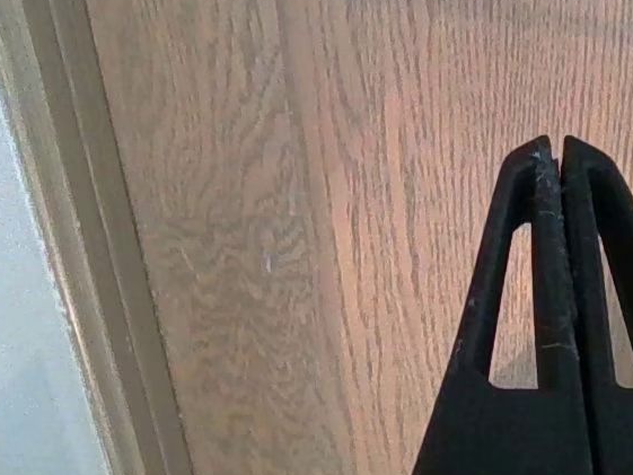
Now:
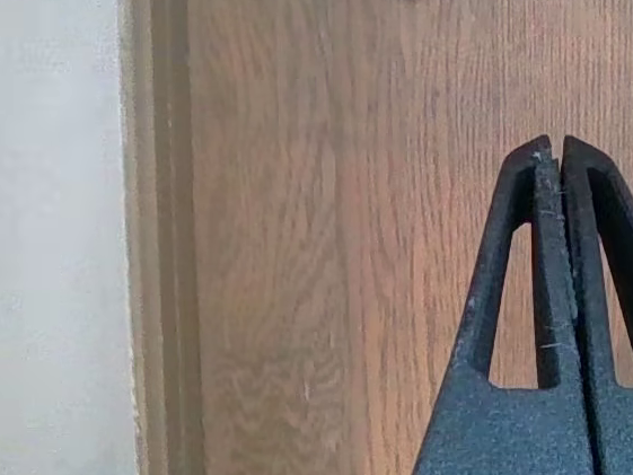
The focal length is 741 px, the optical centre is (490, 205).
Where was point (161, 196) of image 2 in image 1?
[43, 49]
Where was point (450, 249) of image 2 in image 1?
[431, 103]
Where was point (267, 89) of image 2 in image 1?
out of view
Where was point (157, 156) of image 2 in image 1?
out of view
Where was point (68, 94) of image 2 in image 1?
out of view
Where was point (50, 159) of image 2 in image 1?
out of view
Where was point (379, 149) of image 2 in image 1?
out of view
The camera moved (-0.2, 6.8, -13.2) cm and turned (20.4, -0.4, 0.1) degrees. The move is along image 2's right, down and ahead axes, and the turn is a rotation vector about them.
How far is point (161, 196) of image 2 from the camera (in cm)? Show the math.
Same point in image 1: (43, 49)
Lens distortion: small
With the camera's turn undone = (43, 49) rotated by (-20.4, 0.4, -0.1) degrees = (55, 317)
Disparity in y = 317 - 196 = 121 px
Pixels from centre = 317 - 205 = 112 px
Depth = (focal length * move down - pixels from centre * move ahead) / disparity = (741 * 6.8 - 112 * (-13.2)) / 121 = (5038.8 - (-1478.4)) / 121 = 6517.2 / 121 = 53.9 cm
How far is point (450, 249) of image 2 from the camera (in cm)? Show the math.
Same point in image 1: (431, 103)
Lens distortion: small
With the camera's turn undone = (431, 103) rotated by (-20.4, 0.4, -0.1) degrees = (435, 370)
Disparity in y = 370 - 249 = 121 px
Pixels from centre = 370 - 205 = 165 px
Depth = (focal length * move down - pixels from centre * move ahead) / disparity = (741 * 6.8 - 165 * (-13.2)) / 121 = (5038.8 - (-2178)) / 121 = 7216.8 / 121 = 59.6 cm
